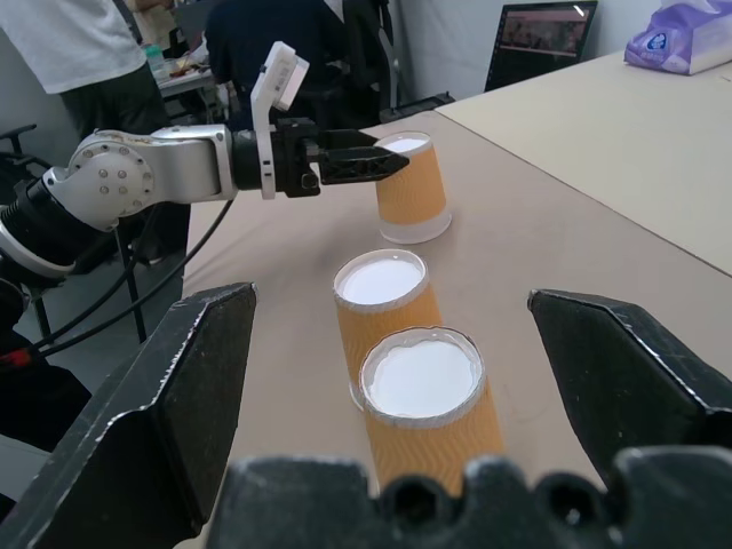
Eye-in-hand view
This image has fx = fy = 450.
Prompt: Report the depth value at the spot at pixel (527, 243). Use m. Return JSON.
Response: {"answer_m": 0.398}

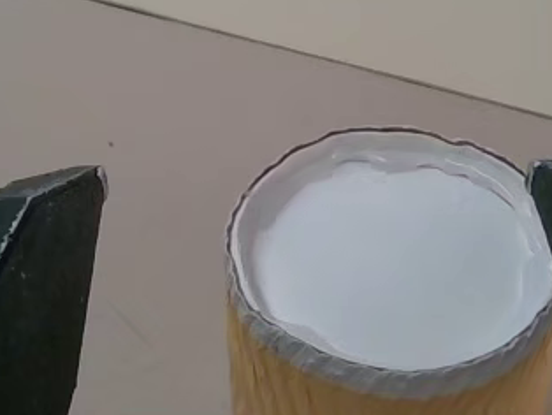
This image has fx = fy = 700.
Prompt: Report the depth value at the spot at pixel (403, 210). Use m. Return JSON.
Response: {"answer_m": 0.116}

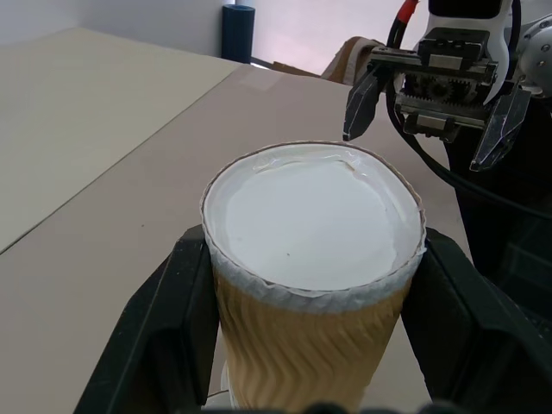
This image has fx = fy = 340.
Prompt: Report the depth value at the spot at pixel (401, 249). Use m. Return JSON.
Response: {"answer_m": 0.074}

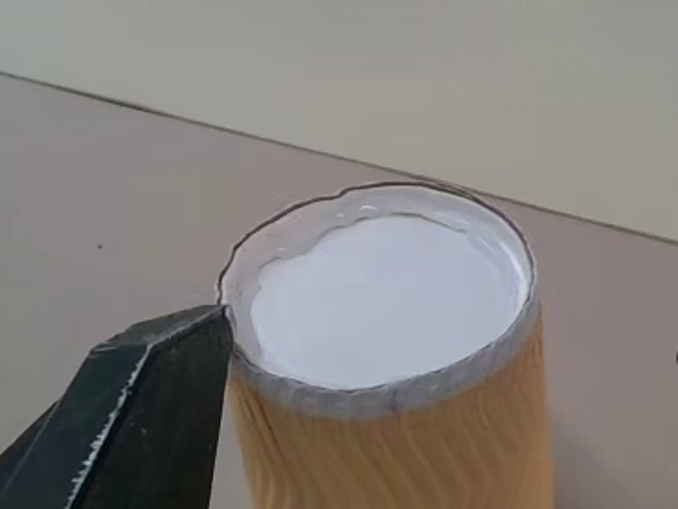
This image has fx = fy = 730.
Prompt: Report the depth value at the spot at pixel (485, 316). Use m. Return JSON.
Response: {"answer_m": 0.107}

